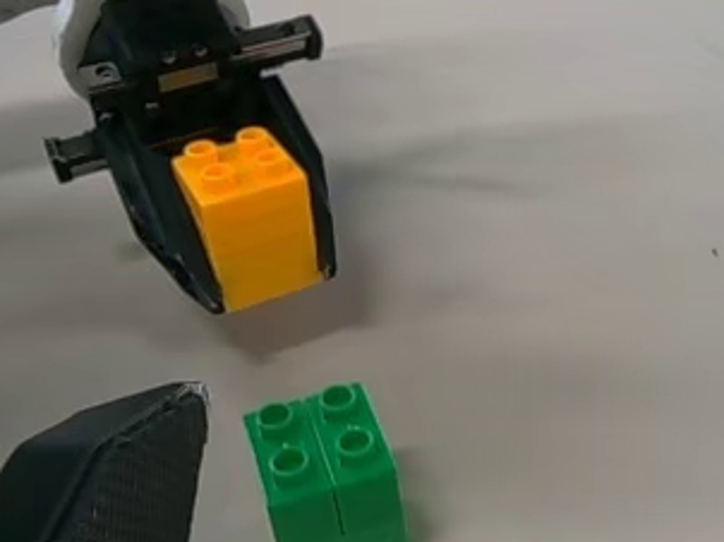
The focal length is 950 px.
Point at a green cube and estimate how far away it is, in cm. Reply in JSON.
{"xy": [356, 452], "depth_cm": 21.7}
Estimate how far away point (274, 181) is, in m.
0.27
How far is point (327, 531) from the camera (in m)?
0.22
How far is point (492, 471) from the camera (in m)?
0.26
